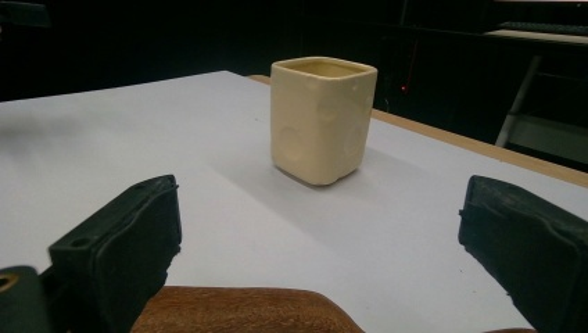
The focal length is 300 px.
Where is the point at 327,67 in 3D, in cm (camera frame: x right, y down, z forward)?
(3.7, -10.6, 32.2)

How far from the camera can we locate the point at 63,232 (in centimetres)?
23.4

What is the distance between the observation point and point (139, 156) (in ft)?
1.133

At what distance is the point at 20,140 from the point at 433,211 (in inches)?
18.69

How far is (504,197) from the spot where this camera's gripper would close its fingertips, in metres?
0.058

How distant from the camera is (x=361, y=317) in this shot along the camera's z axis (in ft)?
0.591

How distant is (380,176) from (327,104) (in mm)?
116

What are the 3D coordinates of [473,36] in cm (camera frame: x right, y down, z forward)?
(61.1, -43.9, 101.4)

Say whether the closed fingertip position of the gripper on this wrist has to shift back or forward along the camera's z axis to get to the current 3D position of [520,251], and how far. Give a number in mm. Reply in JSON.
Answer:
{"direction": "back", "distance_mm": 44}

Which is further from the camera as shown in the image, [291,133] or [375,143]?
[375,143]

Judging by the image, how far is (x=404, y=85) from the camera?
198.9 centimetres

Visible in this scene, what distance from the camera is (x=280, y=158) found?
312mm

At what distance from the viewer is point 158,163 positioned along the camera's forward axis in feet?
1.098

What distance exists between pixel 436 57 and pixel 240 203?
1792 mm

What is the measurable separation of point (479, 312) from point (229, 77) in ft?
2.035

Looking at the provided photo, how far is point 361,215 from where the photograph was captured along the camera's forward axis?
26.6 centimetres

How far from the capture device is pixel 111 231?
0.061m

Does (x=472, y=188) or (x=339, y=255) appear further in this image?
(x=339, y=255)

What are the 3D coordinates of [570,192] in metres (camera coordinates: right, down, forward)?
(0.293, 0.027, 0.317)

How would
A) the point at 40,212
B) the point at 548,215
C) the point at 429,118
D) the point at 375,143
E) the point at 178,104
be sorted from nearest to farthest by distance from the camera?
the point at 548,215 < the point at 40,212 < the point at 375,143 < the point at 178,104 < the point at 429,118

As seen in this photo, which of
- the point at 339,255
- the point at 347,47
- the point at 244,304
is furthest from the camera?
the point at 347,47

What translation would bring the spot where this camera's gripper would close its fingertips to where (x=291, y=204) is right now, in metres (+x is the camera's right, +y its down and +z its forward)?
(-0.010, 0.029, 0.164)

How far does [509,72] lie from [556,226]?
5.897 ft

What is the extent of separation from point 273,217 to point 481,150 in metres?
0.340

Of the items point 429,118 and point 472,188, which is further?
point 429,118

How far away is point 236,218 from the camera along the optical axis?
0.843 ft

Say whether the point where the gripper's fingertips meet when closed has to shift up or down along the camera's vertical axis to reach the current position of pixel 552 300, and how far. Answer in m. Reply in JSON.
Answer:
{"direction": "down", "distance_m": 0.021}
